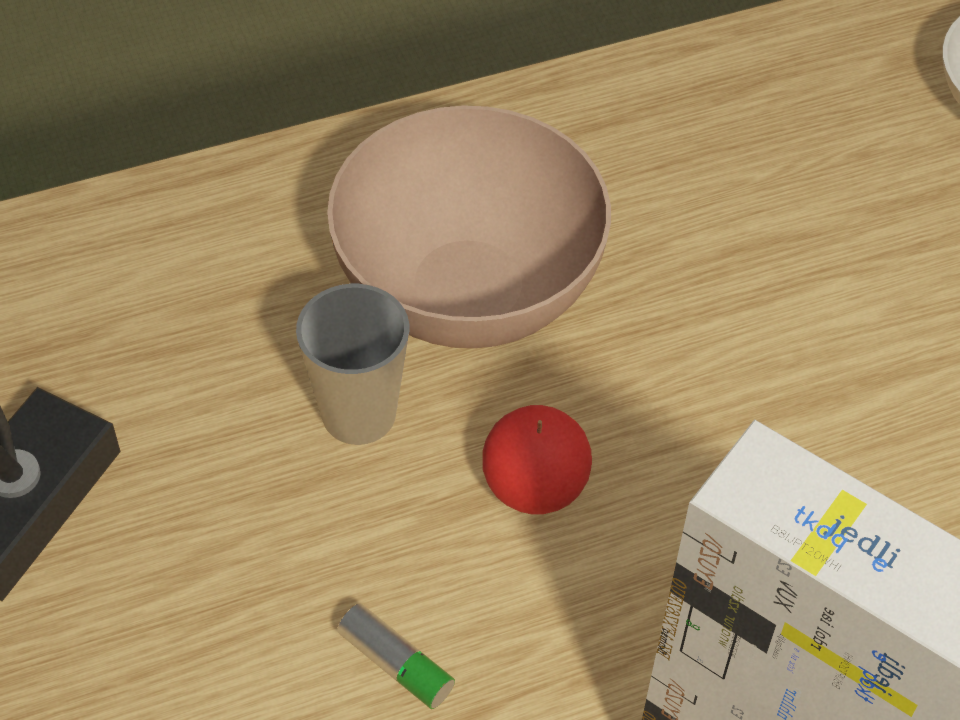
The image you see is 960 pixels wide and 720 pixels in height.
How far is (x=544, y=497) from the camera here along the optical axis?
0.99 metres

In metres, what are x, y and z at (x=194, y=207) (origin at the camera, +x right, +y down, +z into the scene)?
(-0.191, -0.102, 1.167)

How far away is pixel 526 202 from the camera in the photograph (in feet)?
3.75

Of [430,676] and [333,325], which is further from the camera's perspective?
[333,325]

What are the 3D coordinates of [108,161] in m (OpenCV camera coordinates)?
(-0.504, -0.269, 2.363)

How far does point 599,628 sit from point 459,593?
8.2cm

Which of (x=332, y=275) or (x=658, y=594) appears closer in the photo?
(x=658, y=594)

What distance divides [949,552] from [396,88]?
1838 mm

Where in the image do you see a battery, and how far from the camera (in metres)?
[396,656], 0.953 metres

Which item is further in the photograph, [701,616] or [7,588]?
[7,588]

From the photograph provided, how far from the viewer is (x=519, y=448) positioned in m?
0.99

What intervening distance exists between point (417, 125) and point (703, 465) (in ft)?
0.94

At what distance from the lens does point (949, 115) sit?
122.8 cm

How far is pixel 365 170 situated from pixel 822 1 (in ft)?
1.32

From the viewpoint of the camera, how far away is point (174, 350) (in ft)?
3.60

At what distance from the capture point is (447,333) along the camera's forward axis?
1032 mm

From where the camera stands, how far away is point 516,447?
3.254 ft

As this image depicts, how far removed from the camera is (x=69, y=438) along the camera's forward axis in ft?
3.33
